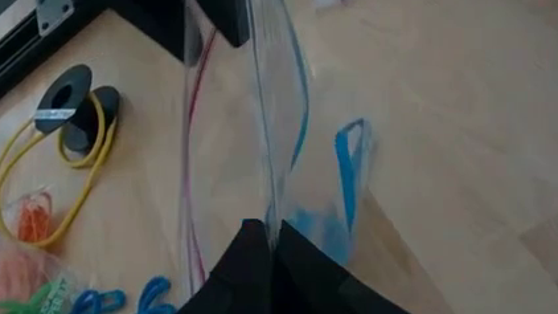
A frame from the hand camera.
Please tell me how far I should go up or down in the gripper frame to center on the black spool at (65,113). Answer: 2.3 centimetres down.
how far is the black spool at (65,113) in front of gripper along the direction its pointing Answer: 23.8 centimetres.
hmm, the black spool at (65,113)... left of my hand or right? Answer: Left.
